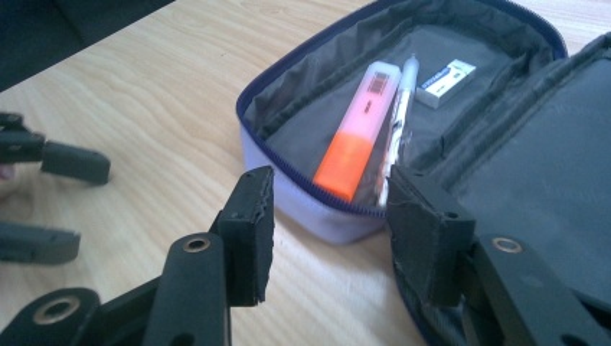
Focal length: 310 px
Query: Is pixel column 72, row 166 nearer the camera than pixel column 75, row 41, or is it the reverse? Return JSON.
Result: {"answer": "pixel column 72, row 166"}
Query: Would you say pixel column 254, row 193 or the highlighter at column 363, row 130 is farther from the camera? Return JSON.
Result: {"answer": "highlighter at column 363, row 130"}
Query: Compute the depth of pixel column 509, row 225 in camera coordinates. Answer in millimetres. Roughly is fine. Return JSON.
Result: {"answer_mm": 128}
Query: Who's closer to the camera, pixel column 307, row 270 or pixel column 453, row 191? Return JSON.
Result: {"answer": "pixel column 453, row 191"}
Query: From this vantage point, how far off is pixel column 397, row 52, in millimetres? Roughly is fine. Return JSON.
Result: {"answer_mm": 246}
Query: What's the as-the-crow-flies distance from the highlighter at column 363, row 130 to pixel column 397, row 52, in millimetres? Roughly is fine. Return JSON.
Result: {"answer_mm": 93}
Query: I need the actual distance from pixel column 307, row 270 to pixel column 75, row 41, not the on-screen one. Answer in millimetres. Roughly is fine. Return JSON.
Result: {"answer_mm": 1141}
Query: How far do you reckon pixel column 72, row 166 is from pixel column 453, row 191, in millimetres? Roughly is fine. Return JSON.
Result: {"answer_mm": 241}
